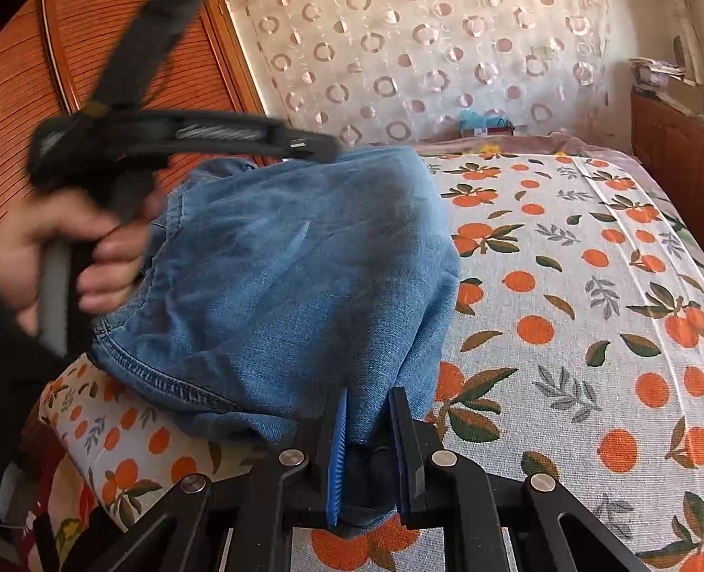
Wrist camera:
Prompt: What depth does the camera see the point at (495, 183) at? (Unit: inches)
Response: 10.5in.

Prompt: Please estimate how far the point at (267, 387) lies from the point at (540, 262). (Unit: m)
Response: 0.167m.

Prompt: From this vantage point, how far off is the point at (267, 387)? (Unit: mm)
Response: 139mm.

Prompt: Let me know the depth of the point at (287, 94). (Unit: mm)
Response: 1943mm.

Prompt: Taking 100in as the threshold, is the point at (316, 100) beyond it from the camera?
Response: No.

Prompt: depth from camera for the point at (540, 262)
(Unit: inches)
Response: 6.9in.

